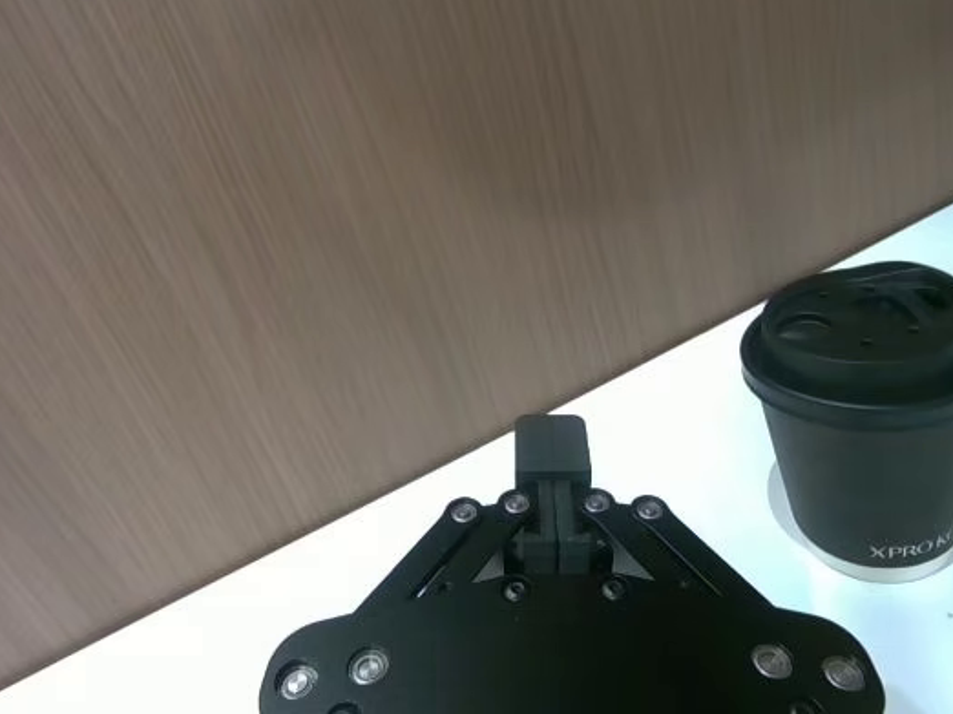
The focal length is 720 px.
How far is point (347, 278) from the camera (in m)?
0.36
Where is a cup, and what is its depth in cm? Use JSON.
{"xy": [871, 415], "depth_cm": 23.1}
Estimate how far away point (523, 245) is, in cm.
40.3
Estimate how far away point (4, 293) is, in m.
0.30
